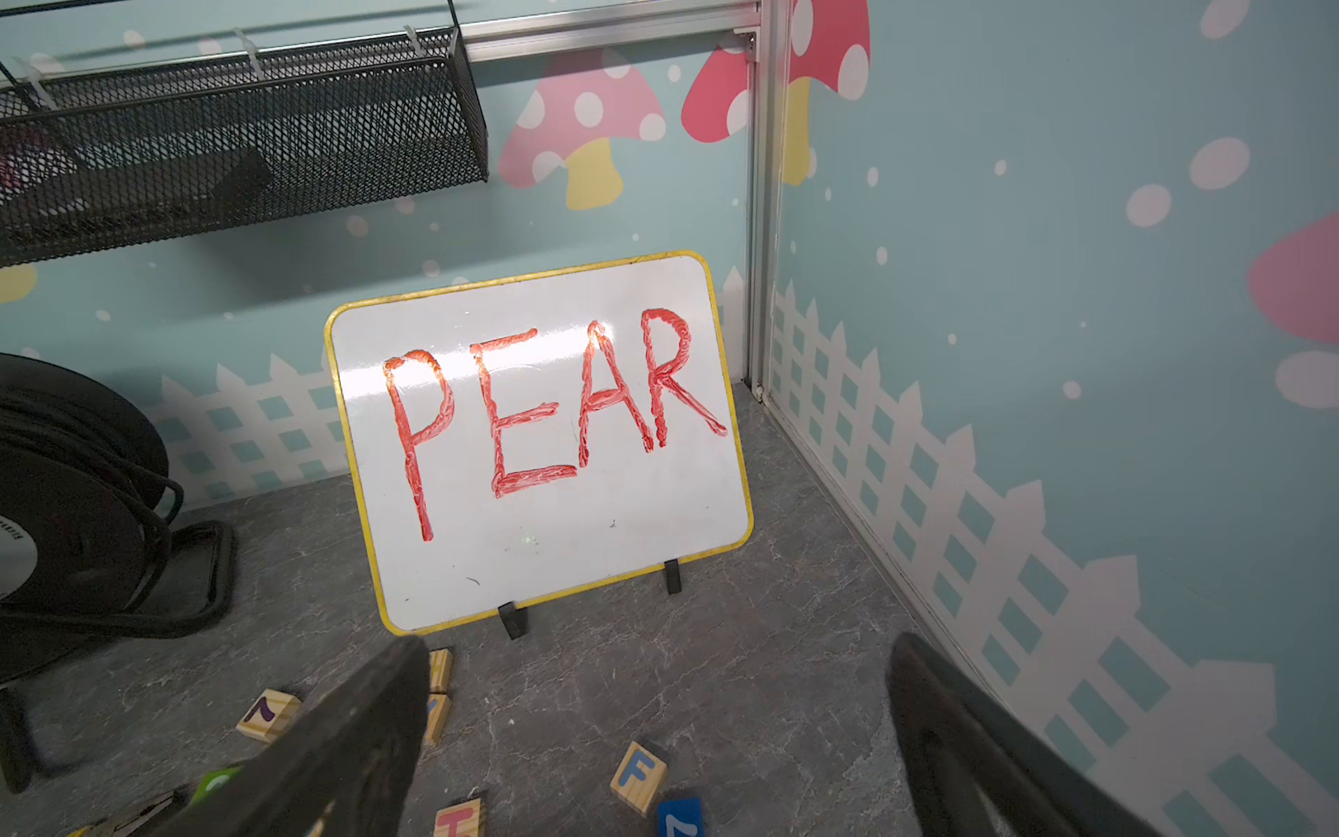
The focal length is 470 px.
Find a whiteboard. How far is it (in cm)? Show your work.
Position in the image: (532, 521)
Edge pixels: (352, 474), (732, 402)
Size in the image = √((732 - 352)² + (474 - 402)²) = 387 px
Actual size ≈ 35.3 cm
Distance from the camera = focal length · actual size / size in the image = 470 · 35.3 / 387 = 42.9 cm
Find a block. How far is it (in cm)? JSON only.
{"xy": [639, 777], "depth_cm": 33.4}
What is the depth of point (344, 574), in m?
0.512
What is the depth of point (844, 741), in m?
0.352
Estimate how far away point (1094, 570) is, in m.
0.298
